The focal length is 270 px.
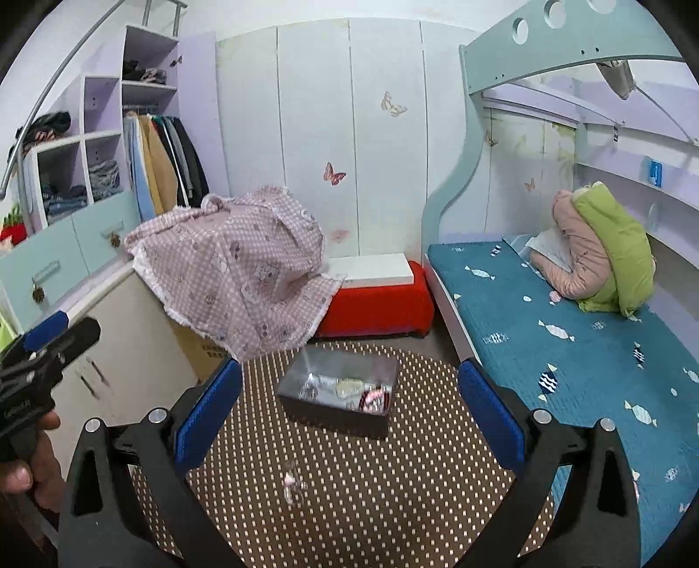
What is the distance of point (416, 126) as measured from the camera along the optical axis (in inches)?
49.26

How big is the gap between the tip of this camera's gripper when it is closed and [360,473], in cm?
23.6

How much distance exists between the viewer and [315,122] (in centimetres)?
125.6

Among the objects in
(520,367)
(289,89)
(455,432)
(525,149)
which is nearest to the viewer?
(455,432)

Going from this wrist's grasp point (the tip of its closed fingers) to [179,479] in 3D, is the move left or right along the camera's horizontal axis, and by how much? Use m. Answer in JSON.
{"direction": "left", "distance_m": 0.042}

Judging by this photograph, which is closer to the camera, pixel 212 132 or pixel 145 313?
pixel 145 313

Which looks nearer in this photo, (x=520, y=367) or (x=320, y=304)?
(x=520, y=367)

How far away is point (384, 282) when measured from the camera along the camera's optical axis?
1363 mm

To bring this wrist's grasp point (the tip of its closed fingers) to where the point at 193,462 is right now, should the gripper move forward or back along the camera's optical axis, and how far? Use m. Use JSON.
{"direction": "back", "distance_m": 0.068}

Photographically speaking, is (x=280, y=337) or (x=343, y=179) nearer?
(x=280, y=337)

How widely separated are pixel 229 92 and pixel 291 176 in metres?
0.67

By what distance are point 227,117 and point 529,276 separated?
1.85m

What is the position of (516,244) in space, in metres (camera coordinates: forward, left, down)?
(1.410, -1.019, -0.245)

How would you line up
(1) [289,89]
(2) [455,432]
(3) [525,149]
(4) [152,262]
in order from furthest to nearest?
(3) [525,149] → (1) [289,89] → (4) [152,262] → (2) [455,432]

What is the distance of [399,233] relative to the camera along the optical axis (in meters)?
1.56

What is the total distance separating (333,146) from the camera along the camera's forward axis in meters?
1.32

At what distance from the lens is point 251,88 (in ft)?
3.72

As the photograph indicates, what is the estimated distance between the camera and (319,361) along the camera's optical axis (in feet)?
1.28

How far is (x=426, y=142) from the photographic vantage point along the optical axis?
4.231 feet

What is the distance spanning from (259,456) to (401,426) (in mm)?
196

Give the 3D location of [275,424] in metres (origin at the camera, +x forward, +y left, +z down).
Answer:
(0.336, 0.106, 0.199)

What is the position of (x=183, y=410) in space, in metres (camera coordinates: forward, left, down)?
(0.071, 0.055, 0.042)

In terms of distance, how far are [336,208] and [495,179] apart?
0.97m

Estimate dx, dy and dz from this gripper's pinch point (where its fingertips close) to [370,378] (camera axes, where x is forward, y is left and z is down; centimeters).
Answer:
(25.3, -3.0, 10.3)

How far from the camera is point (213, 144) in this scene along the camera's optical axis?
4.031 feet

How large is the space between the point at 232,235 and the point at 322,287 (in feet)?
1.97

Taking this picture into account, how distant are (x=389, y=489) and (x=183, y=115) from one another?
5.823 feet
